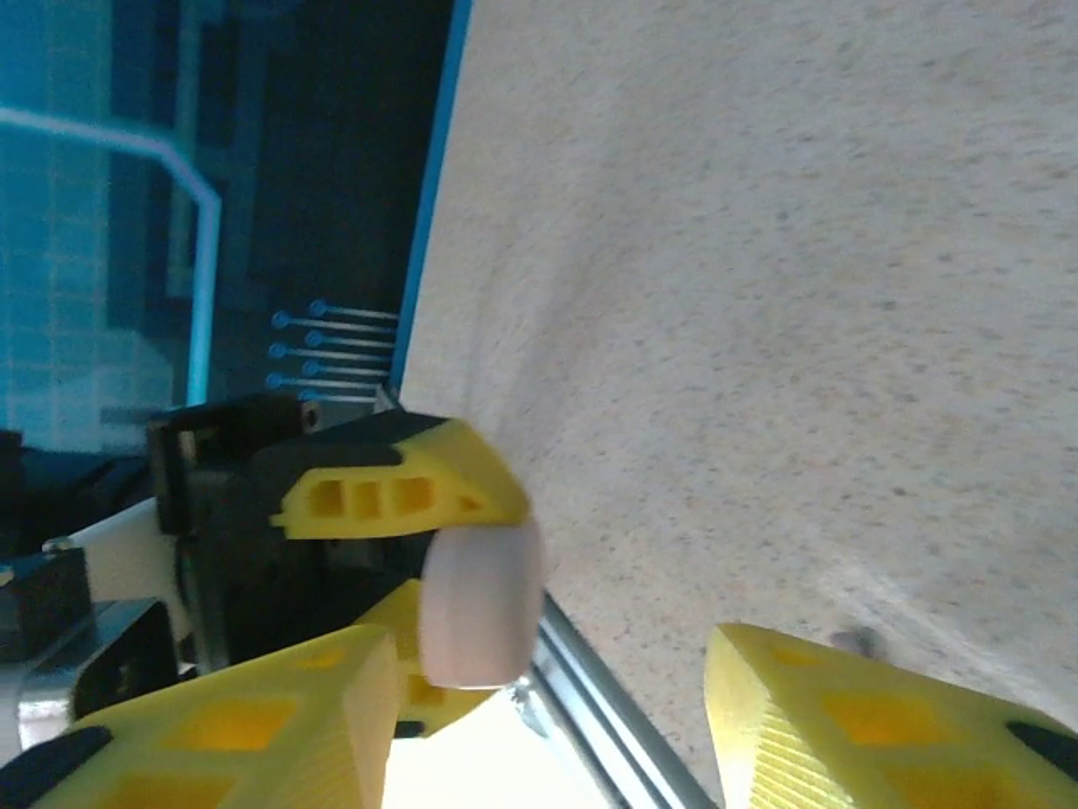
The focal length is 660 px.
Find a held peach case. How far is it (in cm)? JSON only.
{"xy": [480, 599], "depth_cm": 16.1}
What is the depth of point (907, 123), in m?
0.259
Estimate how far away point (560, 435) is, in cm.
46.5
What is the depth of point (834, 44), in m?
0.288
